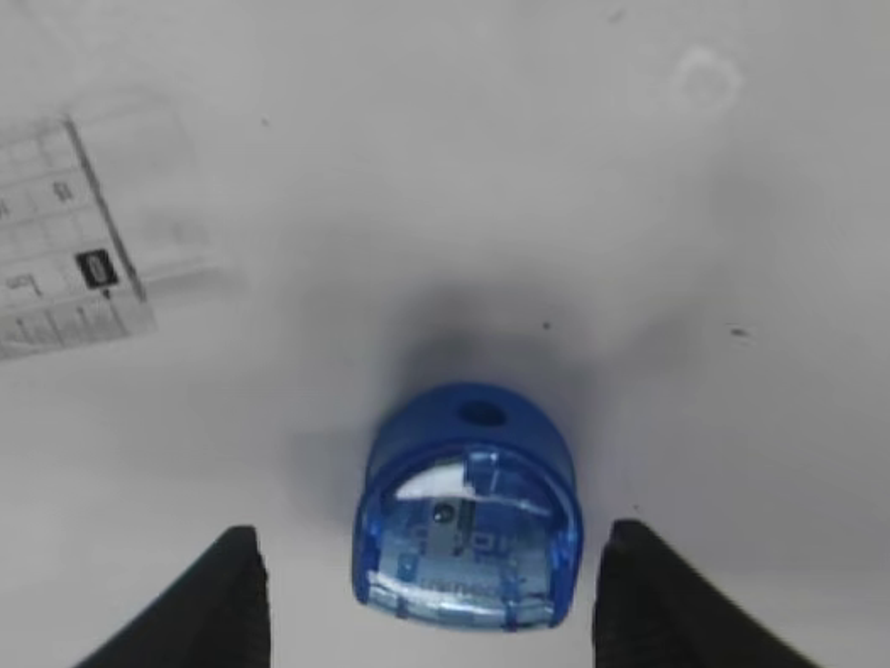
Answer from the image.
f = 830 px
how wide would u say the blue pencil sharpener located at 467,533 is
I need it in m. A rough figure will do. roughly 0.03 metres
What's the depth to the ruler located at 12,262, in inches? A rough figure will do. Estimated at 4 inches.
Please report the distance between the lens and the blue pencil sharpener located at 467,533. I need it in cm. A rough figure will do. 12 centimetres from the camera.
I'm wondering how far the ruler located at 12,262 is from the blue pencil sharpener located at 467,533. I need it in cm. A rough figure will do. roughly 7 centimetres
